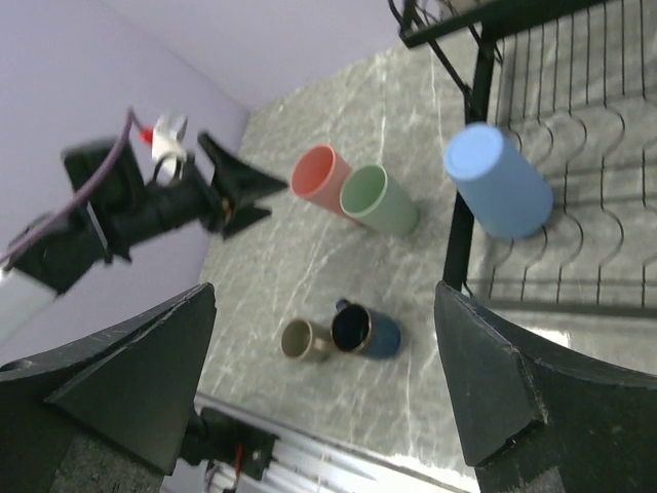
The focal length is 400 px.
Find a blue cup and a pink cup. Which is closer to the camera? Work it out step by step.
Blue cup: at (503, 189), depth ≈ 39.3 cm
Pink cup: at (311, 175), depth ≈ 63.0 cm
Compare the depths: 39.3 < 63.0
Closer: blue cup
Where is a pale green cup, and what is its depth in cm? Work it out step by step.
Pixel: (368, 185)
Edges: (349, 175), (407, 233)
Size in pixels = √((407 - 349)² + (233 - 175)²) = 82 px
Physical size ≈ 11.9 cm
Distance from the camera = focal length × physical size / size in pixels = 400 × 11.9 / 82 = 58.0 cm
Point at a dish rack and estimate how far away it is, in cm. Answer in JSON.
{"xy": [573, 62], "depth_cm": 52.2}
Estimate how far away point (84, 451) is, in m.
0.075
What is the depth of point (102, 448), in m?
0.081
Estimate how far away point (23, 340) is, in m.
0.699
